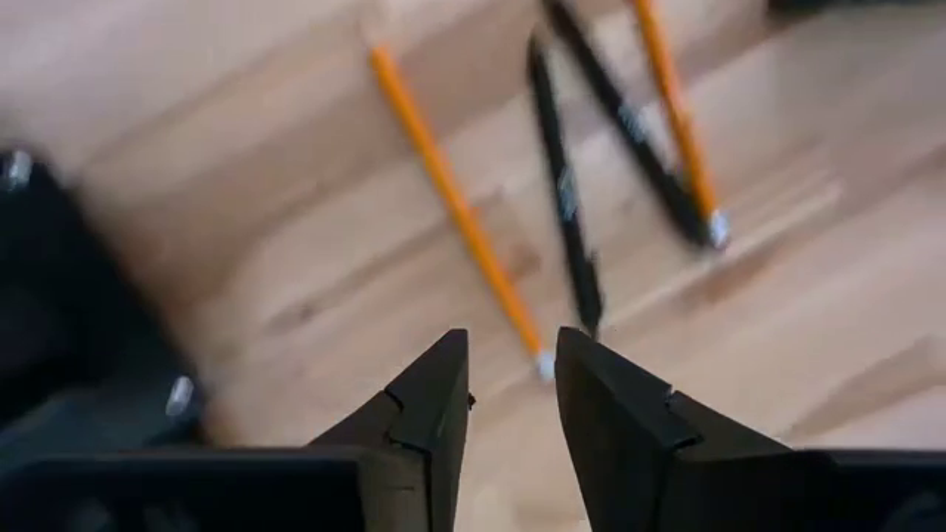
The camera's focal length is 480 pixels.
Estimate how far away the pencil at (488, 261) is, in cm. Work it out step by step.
Actual span ≈ 17.7 cm
Edges: (372, 47), (551, 377)
Apparent span = √((551 - 372)² + (377 - 47)²) = 375 px
Distance = focal length · actual span / apparent span = 480 · 17.7 / 375 = 22.7 cm
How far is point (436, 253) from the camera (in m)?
0.228
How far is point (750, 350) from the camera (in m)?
0.254
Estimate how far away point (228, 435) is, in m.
0.230
